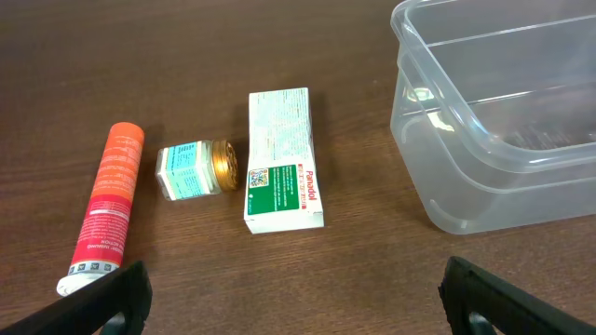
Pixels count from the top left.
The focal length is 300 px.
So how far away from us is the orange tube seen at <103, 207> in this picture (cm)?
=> approx. 21.0 centimeters
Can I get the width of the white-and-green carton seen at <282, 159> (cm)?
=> approx. 4.8 centimeters
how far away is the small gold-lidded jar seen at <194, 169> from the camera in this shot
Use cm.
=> approx. 21.2 centimeters
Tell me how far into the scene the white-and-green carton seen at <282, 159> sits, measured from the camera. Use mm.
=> approx. 215 millimeters
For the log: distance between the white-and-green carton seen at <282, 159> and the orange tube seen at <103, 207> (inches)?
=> approx. 5.1 inches
